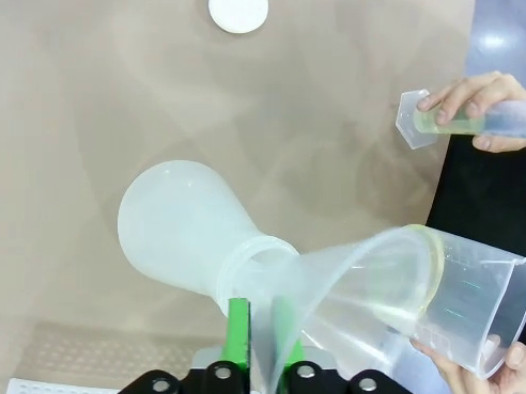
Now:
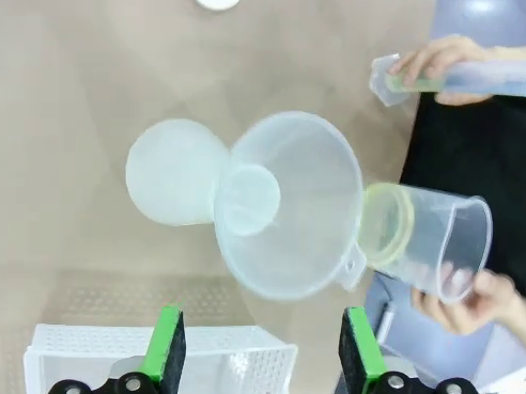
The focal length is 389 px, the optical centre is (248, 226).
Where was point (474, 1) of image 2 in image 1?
[489, 36]
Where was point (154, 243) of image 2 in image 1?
[146, 299]
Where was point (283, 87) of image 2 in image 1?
[304, 126]
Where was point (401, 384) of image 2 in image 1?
on the gripper
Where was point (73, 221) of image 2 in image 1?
[53, 270]
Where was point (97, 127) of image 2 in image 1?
[86, 163]
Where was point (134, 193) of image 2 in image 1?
[125, 242]
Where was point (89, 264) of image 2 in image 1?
[70, 318]
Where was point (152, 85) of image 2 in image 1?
[152, 117]
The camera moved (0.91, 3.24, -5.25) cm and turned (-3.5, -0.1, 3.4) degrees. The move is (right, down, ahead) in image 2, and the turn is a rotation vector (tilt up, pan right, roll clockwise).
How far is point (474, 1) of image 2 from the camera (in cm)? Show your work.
Same point in image 1: (489, 36)
Lens distortion: too large to triangulate
Estimated depth ≈ 187.8 cm
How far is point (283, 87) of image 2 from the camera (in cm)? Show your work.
Same point in image 1: (304, 126)
Lens distortion: too large to triangulate
Estimated depth ≈ 41.9 cm
